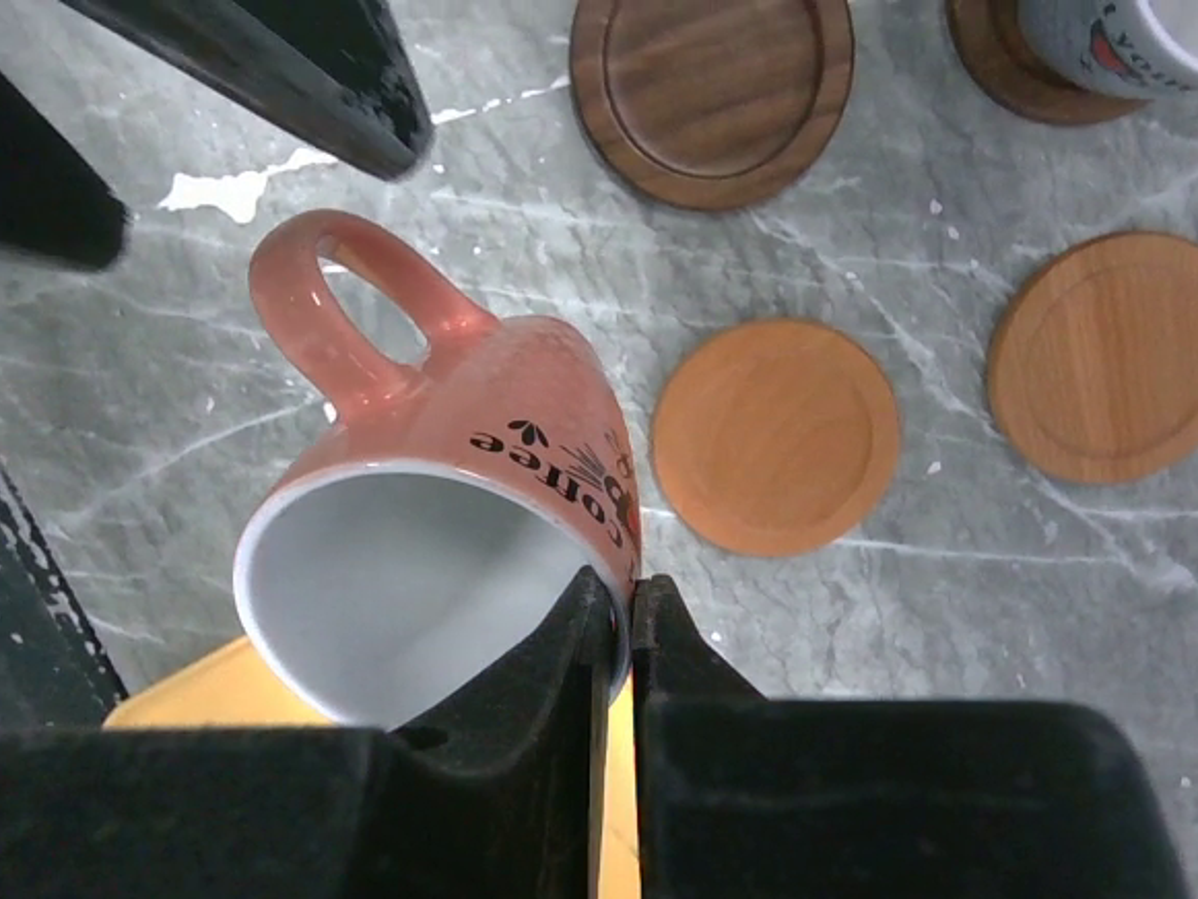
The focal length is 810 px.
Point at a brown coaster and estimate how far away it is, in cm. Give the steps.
Location: (776, 421)
Opposite edges: (654, 438), (900, 438)
Apparent size = 900 - 654 = 246 px
Physical size ≈ 8.9 cm
Distance from the camera = focal length · physical size / apparent size = 810 · 8.9 / 246 = 29.3 cm
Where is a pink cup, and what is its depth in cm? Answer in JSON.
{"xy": [419, 541], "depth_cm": 17.4}
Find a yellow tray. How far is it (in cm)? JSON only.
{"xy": [229, 689], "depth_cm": 33.8}
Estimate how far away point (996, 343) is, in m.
0.28
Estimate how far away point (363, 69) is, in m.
0.10
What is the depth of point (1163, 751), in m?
0.35
